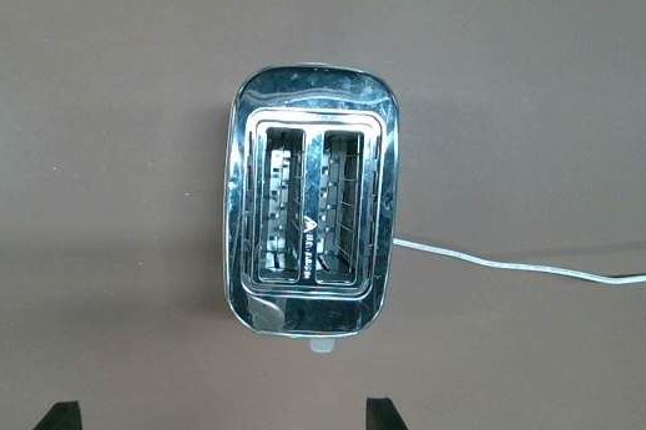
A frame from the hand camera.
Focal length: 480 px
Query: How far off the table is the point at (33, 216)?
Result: Its height is 0.0 cm.
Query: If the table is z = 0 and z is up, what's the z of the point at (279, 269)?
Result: It's 16.8 cm up.
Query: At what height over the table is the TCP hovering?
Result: The tips are 45.9 cm up.
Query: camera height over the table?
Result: It's 61.5 cm up.
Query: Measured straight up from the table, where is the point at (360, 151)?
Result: It's 17.7 cm up.
